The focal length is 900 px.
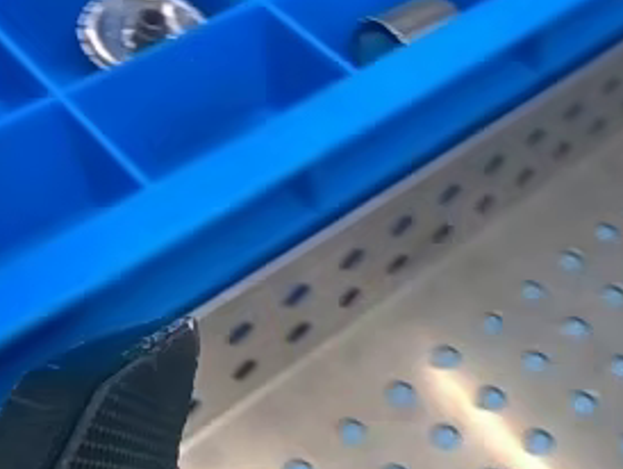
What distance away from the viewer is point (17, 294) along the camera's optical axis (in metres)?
0.163

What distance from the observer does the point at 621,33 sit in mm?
247

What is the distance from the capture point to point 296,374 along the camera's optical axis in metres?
0.220

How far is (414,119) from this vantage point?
0.208m

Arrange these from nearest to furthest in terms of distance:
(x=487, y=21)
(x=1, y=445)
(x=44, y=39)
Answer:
(x=1, y=445), (x=487, y=21), (x=44, y=39)

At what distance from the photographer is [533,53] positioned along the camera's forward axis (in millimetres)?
225

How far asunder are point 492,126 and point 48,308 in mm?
112

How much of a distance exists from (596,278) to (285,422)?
92 mm

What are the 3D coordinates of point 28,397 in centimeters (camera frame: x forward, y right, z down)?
(7.7, -2.3, 1.4)

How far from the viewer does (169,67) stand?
0.774 ft

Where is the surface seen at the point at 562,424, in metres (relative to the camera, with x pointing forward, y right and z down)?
(0.211, 0.060, 0.046)

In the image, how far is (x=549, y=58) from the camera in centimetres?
23.0

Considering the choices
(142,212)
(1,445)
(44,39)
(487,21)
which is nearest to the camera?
(1,445)

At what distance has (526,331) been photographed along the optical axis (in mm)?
227

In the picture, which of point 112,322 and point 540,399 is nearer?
point 112,322

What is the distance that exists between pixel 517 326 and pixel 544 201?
44 millimetres

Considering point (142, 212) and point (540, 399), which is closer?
point (142, 212)

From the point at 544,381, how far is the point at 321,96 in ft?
0.291

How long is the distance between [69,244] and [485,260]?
115 millimetres

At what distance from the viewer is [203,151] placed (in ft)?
0.855

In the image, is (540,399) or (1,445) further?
(540,399)

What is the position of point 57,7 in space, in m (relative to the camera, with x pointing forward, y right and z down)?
(0.266, -0.072, -0.065)

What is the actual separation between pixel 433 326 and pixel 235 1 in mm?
105
